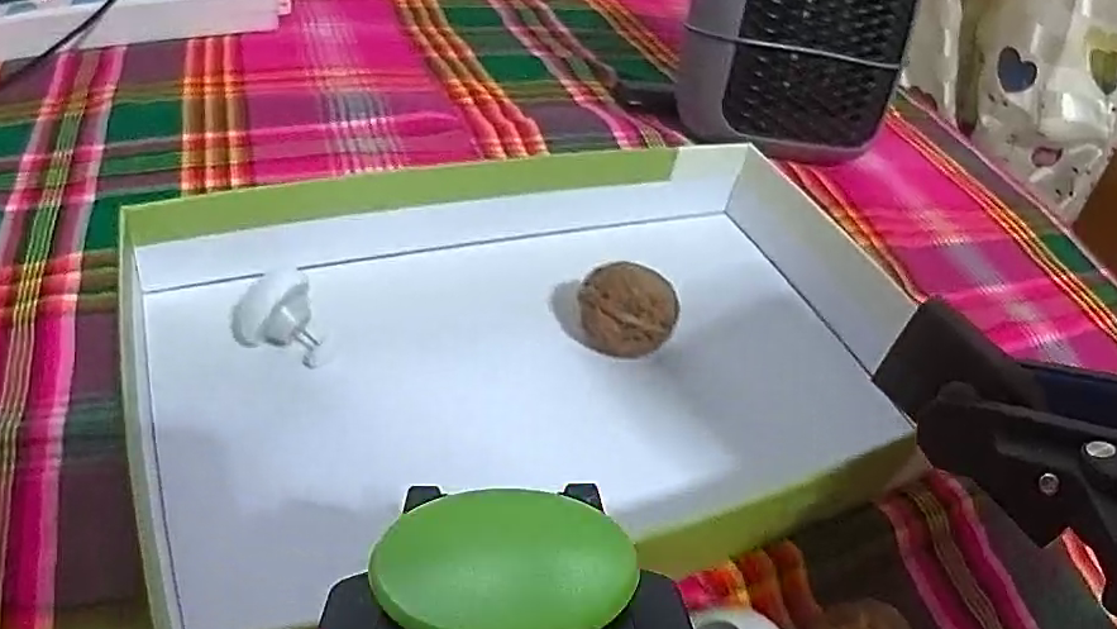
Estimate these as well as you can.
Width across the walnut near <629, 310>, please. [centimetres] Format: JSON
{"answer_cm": 3.1}
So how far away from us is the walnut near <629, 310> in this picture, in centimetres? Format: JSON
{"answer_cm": 23.4}
